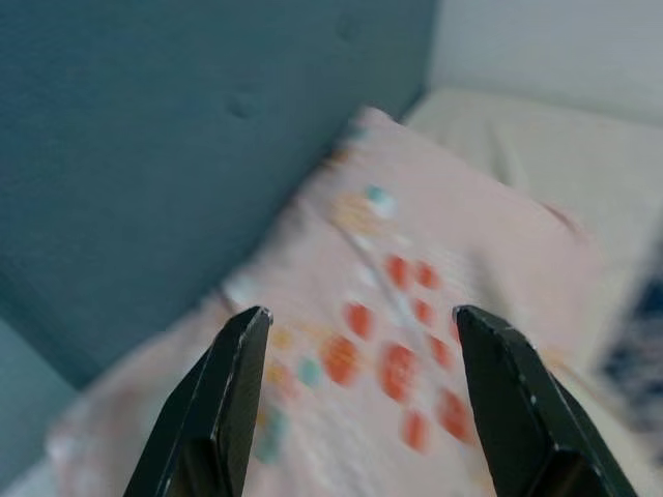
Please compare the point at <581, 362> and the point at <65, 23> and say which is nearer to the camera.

the point at <65, 23>

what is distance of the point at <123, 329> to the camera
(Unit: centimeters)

about 32.4 cm

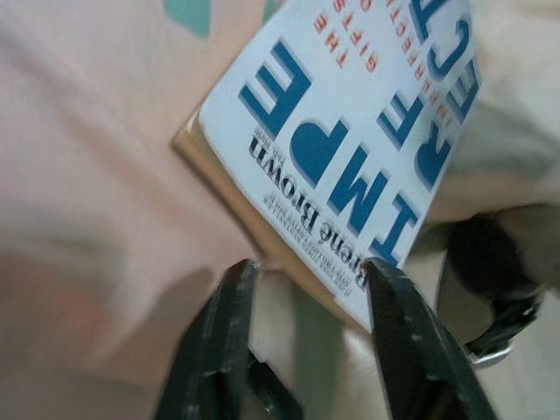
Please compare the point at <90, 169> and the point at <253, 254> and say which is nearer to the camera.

the point at <90, 169>

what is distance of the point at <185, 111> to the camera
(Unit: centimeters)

about 11.7 cm

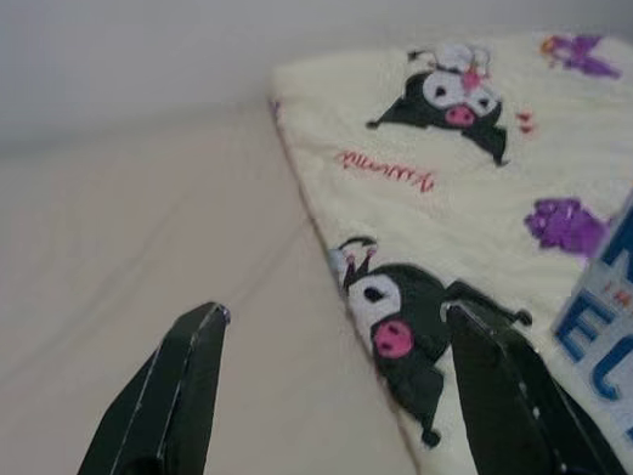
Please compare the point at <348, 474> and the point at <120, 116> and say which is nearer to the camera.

the point at <348, 474>

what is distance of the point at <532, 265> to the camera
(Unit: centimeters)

about 59.0 cm

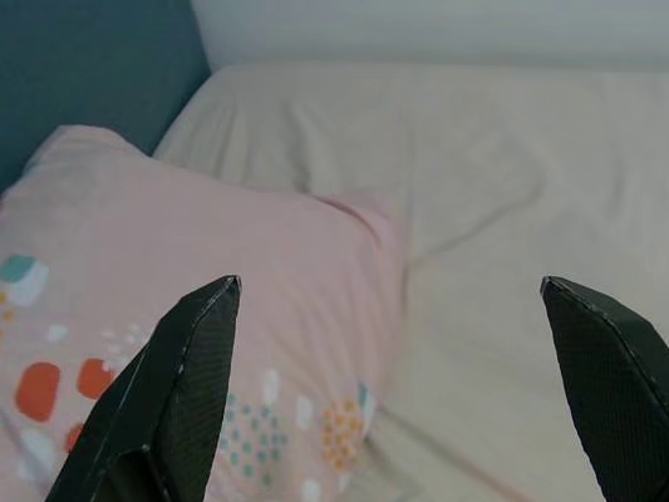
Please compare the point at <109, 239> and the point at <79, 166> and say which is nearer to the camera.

the point at <109, 239>

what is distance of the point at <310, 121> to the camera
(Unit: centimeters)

about 76.0 cm

